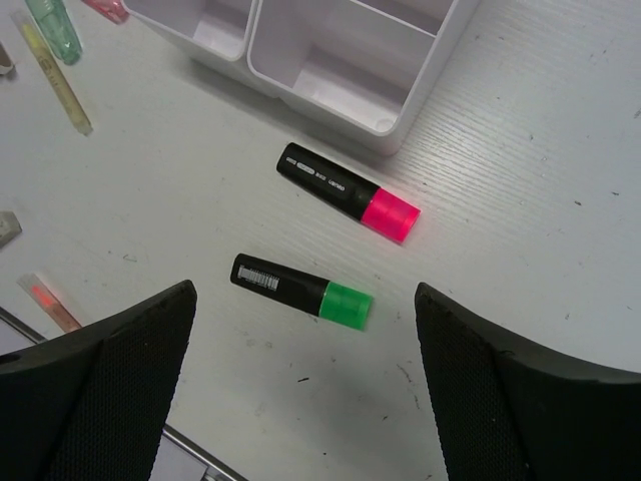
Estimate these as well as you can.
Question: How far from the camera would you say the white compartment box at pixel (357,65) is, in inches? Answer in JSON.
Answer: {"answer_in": 10.7}

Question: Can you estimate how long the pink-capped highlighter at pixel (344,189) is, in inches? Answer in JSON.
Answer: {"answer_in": 4.1}

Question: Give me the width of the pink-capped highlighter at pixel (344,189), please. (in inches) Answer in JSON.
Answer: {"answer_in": 1.0}

